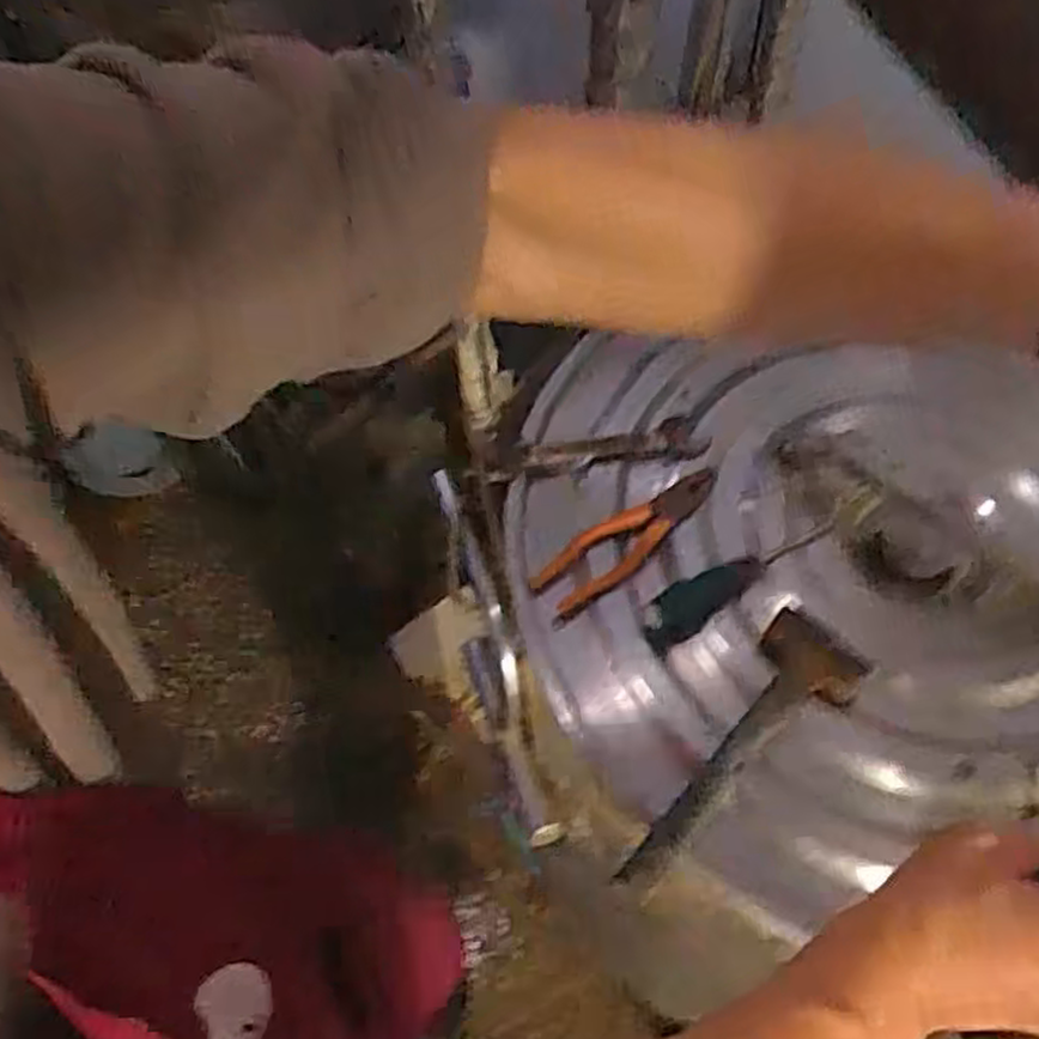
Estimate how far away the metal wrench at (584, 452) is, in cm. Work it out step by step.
Edges: (484, 467), (709, 439)
Physical size parallel to the image plane ≈ 20.4 cm
Size in pixels = √((709 - 484)² + (467 - 439)²) = 227 px
Focal length ≈ 880 px
Distance = focal length × physical size / size in pixels = 880 × 20.4 / 227 = 79.1 cm
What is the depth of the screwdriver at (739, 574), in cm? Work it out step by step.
Edges: (655, 654), (825, 523)
Physical size parallel to the image plane ≈ 17.8 cm
Size in pixels = √((825 - 655)² + (654 - 523)²) = 215 px
Distance = focal length × physical size / size in pixels = 880 × 17.8 / 215 = 72.9 cm
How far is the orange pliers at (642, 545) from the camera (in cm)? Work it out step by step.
Edges: (533, 593), (716, 469)
Physical size parallel to the image plane ≈ 18.8 cm
Size in pixels = √((716 - 533)² + (593 - 469)²) = 221 px
Distance = focal length × physical size / size in pixels = 880 × 18.8 / 221 = 74.9 cm
